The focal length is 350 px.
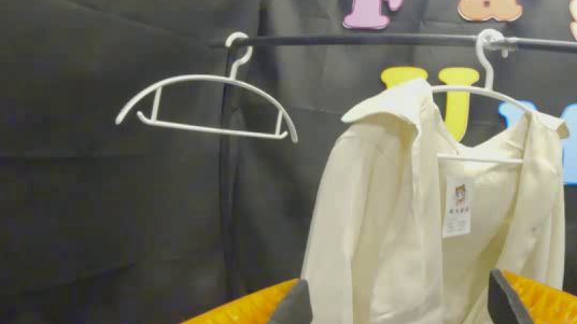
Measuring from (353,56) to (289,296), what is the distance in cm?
116.7

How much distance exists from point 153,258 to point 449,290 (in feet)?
3.047

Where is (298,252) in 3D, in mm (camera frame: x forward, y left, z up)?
(1289, -22, -393)

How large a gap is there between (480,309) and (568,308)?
0.538m

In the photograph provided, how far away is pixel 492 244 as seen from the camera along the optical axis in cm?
48.8

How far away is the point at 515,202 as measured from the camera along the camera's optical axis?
1.494ft

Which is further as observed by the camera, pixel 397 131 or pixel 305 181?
pixel 305 181

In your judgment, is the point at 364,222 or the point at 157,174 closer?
the point at 364,222

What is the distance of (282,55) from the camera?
1.257 metres

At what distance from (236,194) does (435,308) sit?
102.6 centimetres

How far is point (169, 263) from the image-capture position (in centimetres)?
113.3

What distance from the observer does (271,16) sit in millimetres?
1341

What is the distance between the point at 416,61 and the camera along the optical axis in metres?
1.089

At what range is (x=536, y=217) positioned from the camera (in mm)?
406

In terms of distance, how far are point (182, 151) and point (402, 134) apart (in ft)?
3.091

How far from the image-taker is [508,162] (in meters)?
0.425

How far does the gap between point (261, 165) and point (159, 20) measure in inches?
26.84

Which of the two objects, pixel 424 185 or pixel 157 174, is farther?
pixel 157 174

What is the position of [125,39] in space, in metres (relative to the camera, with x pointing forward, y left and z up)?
(0.884, 0.511, 0.370)

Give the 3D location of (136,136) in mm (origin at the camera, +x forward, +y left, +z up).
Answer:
(995, 479, 69)

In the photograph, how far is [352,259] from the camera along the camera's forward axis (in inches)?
14.45
